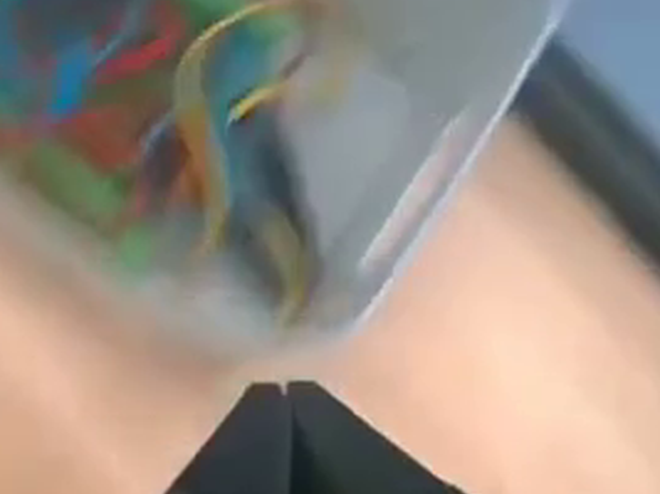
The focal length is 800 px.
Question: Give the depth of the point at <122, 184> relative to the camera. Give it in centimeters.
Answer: approx. 22.0 cm

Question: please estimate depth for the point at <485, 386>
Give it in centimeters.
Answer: approx. 26.8 cm

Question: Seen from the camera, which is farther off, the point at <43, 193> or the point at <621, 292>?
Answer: the point at <621, 292>

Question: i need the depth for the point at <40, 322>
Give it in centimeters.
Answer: approx. 23.0 cm

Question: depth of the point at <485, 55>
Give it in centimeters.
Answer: approx. 24.2 cm

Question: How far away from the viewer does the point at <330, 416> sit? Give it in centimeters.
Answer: approx. 9.5 cm

